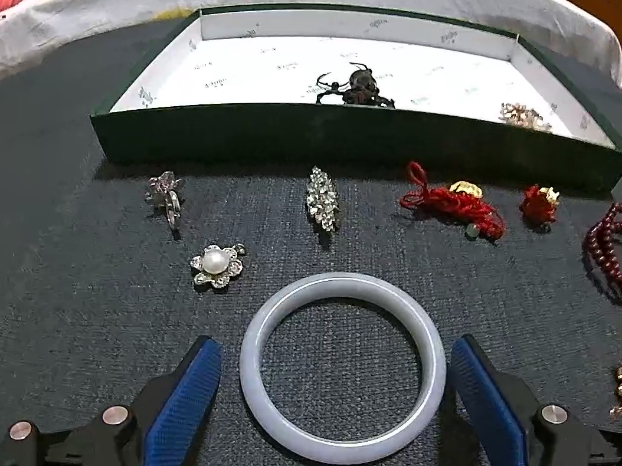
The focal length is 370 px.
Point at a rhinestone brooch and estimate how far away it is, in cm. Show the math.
Location: (216, 264)
Opposite edges: (218, 245), (219, 288)
Size in pixels = √((219 − 218)² + (288 − 245)²) = 43 px
Physical size ≈ 1.7 cm
Distance = focal length × physical size ÷ size in pixels = 370 × 1.7 ÷ 43 = 14.6 cm
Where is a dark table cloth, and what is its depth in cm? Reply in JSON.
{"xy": [26, 285], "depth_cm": 12.7}
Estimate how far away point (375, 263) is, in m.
0.150
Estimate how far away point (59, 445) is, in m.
0.053
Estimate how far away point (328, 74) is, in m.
0.255
